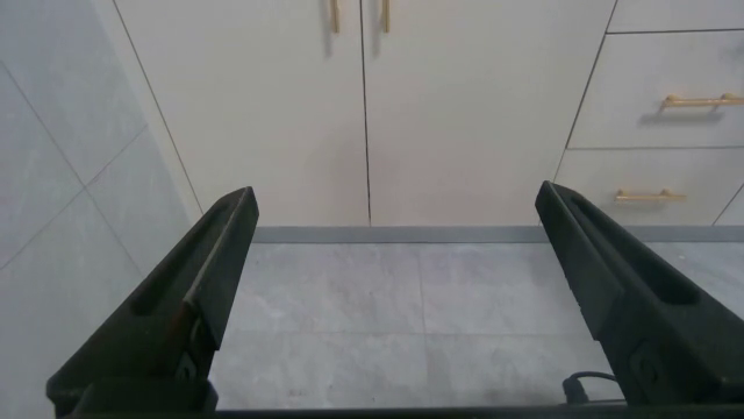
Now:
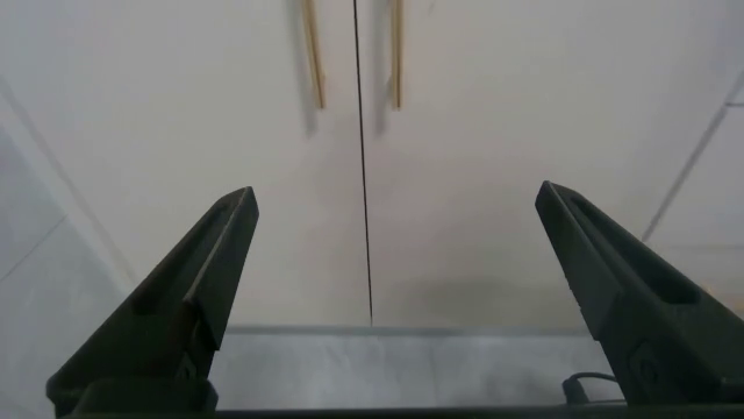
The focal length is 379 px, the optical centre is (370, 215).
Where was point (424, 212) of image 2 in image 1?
[407, 118]
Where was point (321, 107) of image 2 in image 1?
[335, 32]
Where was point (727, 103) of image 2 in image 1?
[606, 32]
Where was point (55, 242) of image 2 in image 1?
[143, 139]
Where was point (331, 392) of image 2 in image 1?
[338, 280]
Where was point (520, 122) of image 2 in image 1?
[468, 45]
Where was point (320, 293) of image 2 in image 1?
[330, 193]
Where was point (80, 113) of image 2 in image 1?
[175, 38]
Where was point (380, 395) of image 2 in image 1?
[376, 281]
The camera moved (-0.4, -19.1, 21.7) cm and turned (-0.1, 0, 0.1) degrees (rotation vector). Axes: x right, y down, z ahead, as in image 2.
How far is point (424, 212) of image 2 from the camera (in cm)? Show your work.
Match in image 1: (407, 118)
Lens distortion: small
Without the rotation = (407, 118) rotated by (0.1, 0, -0.1) degrees = (407, 117)
Disparity in y = 117 - 212 = -95 px
Pixels from centre = 117 - 215 = -98 px
Depth = (focal length * move down - pixels from centre * move ahead) / disparity = (379 * (-19.1) - (-98) * 21.7) / (-95) = (-7238.9 - (-2126.6)) / (-95) = -5112.3 / (-95) = 53.8 cm
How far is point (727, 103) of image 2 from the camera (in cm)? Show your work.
Match in image 1: (606, 32)
Lens distortion: too large to triangulate
Estimated depth ≈ 42.5 cm
